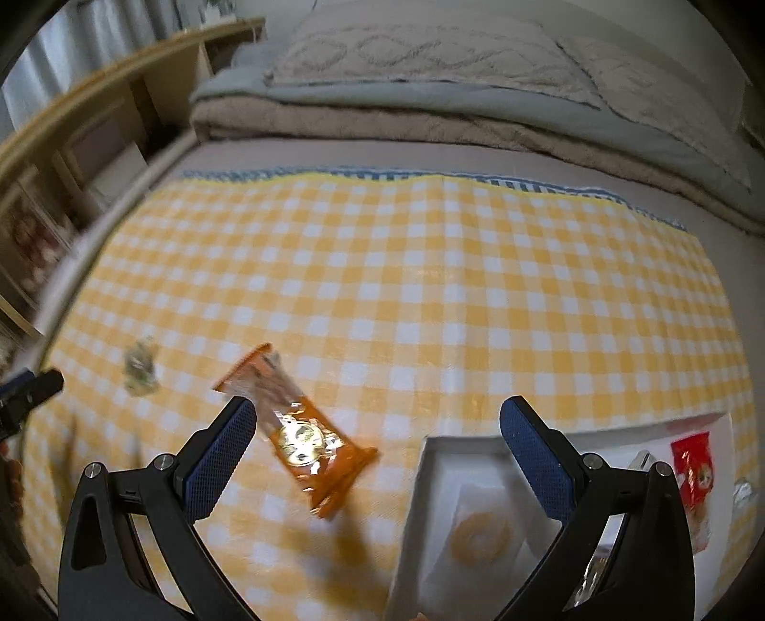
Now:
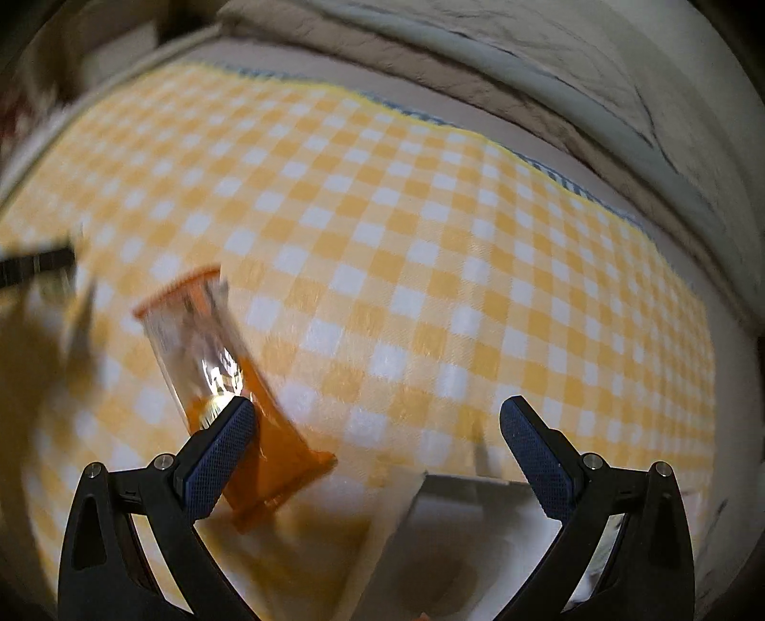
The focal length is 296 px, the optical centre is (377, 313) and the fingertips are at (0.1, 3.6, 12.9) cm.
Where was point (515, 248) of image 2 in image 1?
[484, 264]
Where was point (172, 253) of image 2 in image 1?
[231, 341]
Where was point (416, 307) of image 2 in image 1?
[415, 334]
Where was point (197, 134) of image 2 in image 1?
[218, 245]
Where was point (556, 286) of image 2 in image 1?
[527, 282]
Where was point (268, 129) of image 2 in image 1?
[273, 228]
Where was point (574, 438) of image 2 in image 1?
[574, 401]
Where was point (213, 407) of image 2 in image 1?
[288, 433]
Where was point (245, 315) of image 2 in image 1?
[296, 372]
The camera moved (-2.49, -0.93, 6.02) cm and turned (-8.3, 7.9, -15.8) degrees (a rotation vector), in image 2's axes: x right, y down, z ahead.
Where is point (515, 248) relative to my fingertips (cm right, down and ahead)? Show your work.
In image 1: (484, 264)
Lens distortion: too large to triangulate
Depth by eye ≈ 19.2 cm
Right of the camera ≈ 9.9 cm
Down from the camera ≈ -4.6 cm
Offset = (right, down, depth) − fingertips = (9.9, -4.6, 19.2) − (0.1, 3.6, 12.9) = (9.8, -8.2, 6.3) cm
Is that point where the fingertips would close? no
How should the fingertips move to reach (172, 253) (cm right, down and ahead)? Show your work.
In image 1: (231, 341)
Lens distortion: too large to triangulate
Depth by eye ≈ 14.9 cm
Right of the camera ≈ -12.7 cm
Down from the camera ≈ -3.7 cm
Offset = (right, down, depth) − fingertips = (-12.7, -3.7, 14.9) − (0.1, 3.6, 12.9) = (-12.8, -7.3, 2.0) cm
Is that point where the fingertips would close? no
